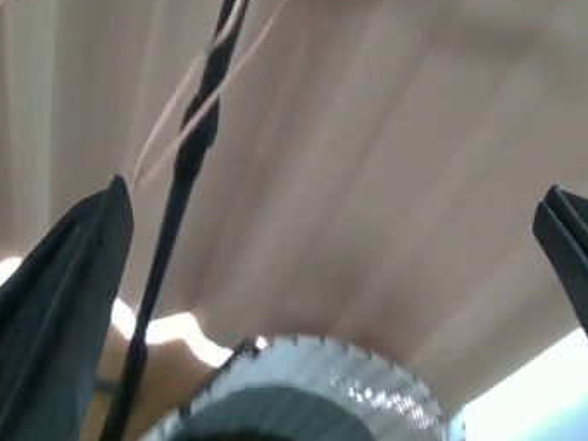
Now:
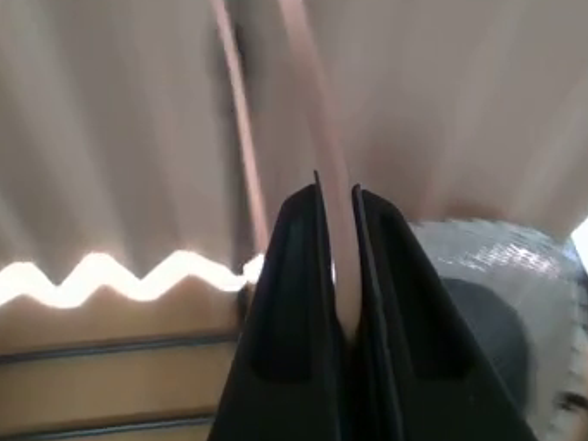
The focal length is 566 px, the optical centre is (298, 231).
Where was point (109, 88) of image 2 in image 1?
[88, 114]
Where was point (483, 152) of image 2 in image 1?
[409, 299]
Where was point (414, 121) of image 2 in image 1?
[355, 248]
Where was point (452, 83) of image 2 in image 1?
[398, 226]
